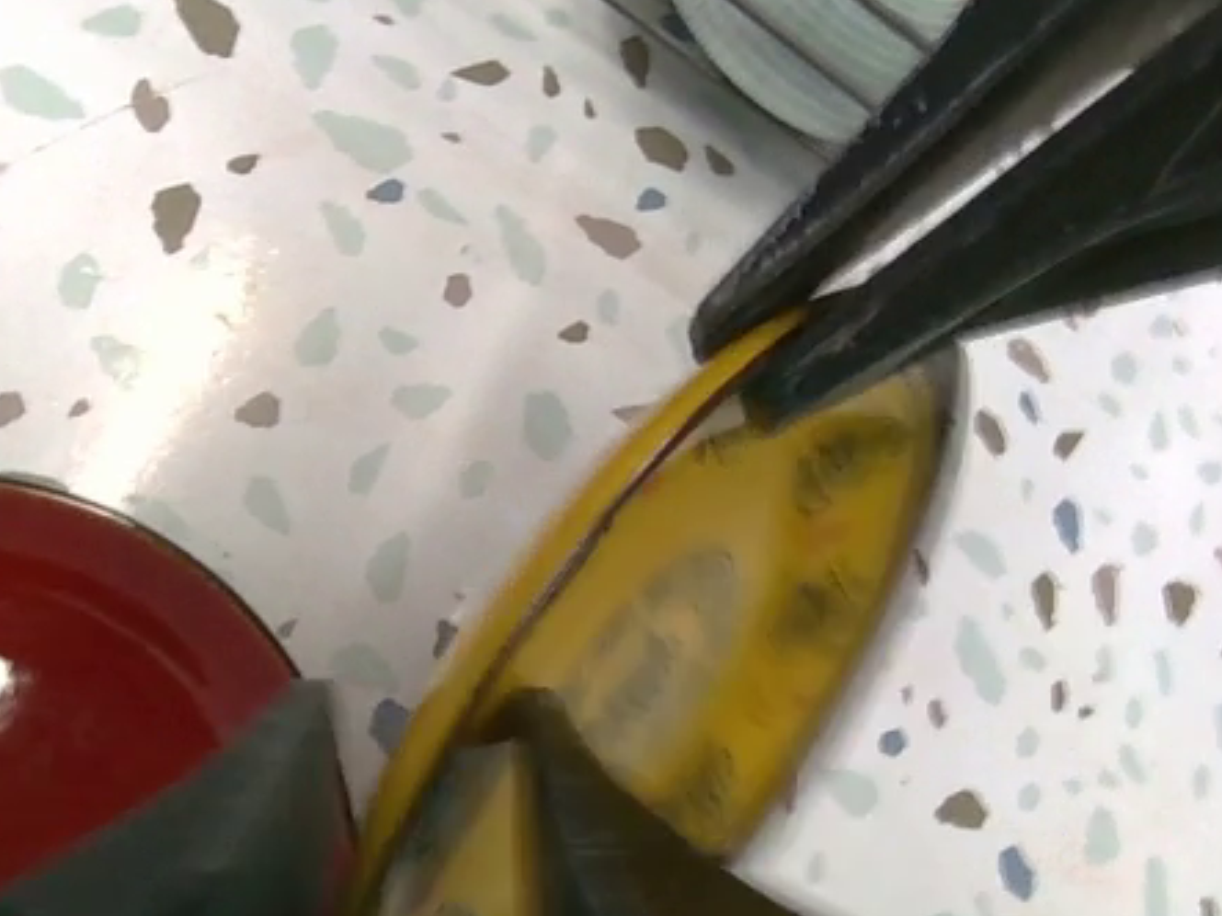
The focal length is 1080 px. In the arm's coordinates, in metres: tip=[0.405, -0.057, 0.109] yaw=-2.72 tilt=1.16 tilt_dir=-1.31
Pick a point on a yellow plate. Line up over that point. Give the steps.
Yellow plate: at (702, 597)
Spot straight below the gripper: (424, 713)
Error right in the picture ≈ 0.050 m
Error up in the picture ≈ 0.023 m
Picture right, in the arm's axes = (cos(yaw), sin(yaw)) = (cos(-2.72), sin(-2.72)) = (-0.912, -0.409)
Picture up, in the arm's axes = (-sin(yaw), cos(yaw)) = (0.409, -0.912)
Move = error right * picture right + error up * picture up = 0.050 * (-0.912, -0.409) + 0.023 * (0.409, -0.912) = (-0.036, -0.041) m
New position = tip + move = (0.405, -0.057) + (-0.036, -0.041) = (0.369, -0.098) m
Distance to move = sqrt((-0.036)^2 + (-0.041)^2) = 0.055 m
Lined up to begin with (within 0.02 m)? 0.055 >= 0.02, so no
